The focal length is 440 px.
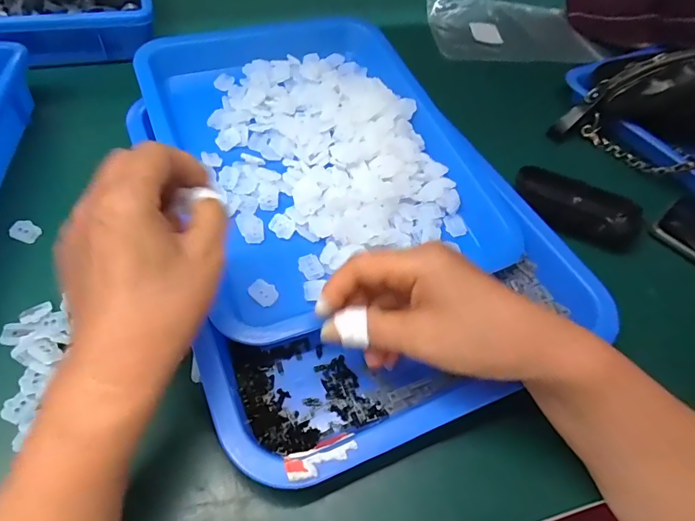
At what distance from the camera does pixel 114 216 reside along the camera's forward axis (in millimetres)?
187

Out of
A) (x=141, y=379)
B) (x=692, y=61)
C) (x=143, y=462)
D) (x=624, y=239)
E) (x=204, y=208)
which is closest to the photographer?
(x=141, y=379)

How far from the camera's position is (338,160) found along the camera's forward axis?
40.1cm

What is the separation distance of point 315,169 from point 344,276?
0.520 ft

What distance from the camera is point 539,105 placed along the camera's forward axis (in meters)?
0.573

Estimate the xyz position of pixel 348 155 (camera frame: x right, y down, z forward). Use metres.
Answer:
(0.000, -0.097, 0.405)

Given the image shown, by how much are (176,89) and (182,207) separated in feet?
0.801

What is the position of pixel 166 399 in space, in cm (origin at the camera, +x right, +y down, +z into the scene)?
(-12.6, 9.7, 29.7)

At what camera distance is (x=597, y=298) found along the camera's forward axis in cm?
35.5

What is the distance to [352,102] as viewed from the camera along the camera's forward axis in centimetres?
43.0

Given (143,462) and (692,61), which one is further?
(692,61)

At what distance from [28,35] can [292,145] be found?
330 mm

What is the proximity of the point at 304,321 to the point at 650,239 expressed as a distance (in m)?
0.346

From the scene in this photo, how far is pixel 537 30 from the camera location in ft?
2.375

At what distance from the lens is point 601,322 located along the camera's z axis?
0.350 meters

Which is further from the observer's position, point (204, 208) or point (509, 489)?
point (509, 489)

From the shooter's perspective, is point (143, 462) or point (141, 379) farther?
point (143, 462)

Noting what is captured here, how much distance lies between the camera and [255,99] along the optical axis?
0.428m

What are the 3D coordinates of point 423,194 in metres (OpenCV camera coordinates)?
(0.067, -0.059, 0.403)

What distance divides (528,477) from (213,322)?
0.718 feet

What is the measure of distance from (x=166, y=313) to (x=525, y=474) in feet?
0.772

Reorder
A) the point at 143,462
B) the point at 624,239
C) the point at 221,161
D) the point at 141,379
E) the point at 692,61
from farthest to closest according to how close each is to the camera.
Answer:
the point at 692,61 > the point at 624,239 > the point at 221,161 > the point at 143,462 > the point at 141,379

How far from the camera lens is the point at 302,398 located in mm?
300
